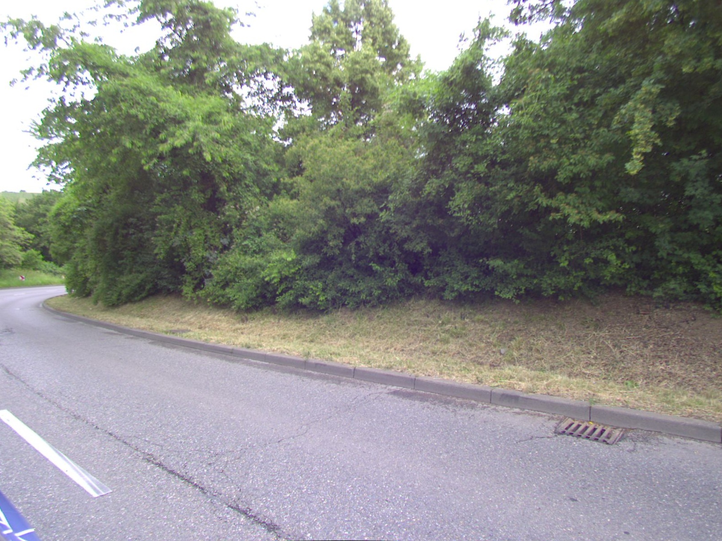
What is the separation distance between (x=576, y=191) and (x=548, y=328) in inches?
80.7

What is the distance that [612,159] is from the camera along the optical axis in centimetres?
562

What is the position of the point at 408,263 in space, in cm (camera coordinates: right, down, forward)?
(92, -12, 882)

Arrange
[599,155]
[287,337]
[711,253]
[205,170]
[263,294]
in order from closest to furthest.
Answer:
1. [599,155]
2. [711,253]
3. [287,337]
4. [263,294]
5. [205,170]

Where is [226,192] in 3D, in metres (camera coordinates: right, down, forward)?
(-3.88, -2.19, 12.84)

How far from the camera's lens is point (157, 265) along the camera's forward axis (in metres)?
16.8

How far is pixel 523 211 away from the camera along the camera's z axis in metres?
6.89

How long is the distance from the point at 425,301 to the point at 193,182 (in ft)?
24.7

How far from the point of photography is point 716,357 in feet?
17.8

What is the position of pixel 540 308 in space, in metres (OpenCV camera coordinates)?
(2.87, 0.60, 7.34)

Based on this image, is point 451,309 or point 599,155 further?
point 451,309

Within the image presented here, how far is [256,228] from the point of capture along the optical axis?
42.0 ft

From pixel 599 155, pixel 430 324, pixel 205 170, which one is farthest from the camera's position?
pixel 205 170

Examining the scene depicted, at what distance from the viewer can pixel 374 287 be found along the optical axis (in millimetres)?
9160

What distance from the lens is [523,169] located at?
22.5 feet

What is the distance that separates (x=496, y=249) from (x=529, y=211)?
4.54 feet

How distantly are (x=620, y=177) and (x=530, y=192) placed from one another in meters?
1.72

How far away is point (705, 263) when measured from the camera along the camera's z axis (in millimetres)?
6181

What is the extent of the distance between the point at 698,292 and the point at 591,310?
1328 millimetres

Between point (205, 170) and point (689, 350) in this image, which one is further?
point (205, 170)

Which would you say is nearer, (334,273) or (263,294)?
(334,273)

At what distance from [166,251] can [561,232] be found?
1109 centimetres

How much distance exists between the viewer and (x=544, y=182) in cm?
665
